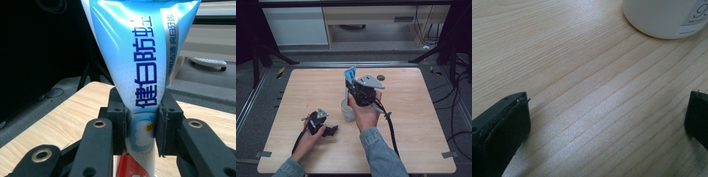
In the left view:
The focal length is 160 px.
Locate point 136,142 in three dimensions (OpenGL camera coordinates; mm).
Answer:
(10, -30, -87)

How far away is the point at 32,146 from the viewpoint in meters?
0.405

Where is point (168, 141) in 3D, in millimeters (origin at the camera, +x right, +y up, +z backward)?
(25, -26, -77)

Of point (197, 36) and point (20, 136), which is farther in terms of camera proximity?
point (197, 36)

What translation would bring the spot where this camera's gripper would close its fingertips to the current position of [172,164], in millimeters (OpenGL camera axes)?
(98, -148, -210)

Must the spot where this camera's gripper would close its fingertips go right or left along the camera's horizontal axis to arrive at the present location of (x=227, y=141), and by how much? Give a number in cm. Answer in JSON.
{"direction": "right", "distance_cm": 23.3}

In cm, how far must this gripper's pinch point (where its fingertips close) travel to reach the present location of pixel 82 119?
38.6

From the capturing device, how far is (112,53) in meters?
0.075

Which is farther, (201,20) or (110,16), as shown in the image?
(201,20)

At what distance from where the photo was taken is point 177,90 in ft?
5.227

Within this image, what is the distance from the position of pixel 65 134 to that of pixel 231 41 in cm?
137.4

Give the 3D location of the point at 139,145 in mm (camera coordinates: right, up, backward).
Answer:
(12, -32, -88)

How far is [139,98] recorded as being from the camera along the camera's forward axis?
0.079m

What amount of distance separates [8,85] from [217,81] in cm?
192.8

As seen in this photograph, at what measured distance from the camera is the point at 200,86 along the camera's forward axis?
1579mm

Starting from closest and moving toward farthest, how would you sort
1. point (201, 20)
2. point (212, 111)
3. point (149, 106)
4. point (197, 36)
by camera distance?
point (149, 106) → point (212, 111) → point (201, 20) → point (197, 36)

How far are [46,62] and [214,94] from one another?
5.136 ft

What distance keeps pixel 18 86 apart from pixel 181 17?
153.8 cm

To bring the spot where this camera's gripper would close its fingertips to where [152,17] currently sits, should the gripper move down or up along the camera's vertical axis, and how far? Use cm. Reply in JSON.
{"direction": "up", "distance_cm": 3.9}

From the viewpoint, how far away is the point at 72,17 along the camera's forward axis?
1.454 meters

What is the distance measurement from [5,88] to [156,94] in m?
1.492

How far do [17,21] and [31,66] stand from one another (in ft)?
1.157

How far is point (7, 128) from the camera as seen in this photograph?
1.407 m

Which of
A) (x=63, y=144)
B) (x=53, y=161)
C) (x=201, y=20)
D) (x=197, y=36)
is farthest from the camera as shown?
(x=197, y=36)

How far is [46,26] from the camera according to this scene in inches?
52.03

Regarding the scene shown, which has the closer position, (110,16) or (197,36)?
(110,16)

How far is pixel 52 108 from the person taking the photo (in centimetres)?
157.1
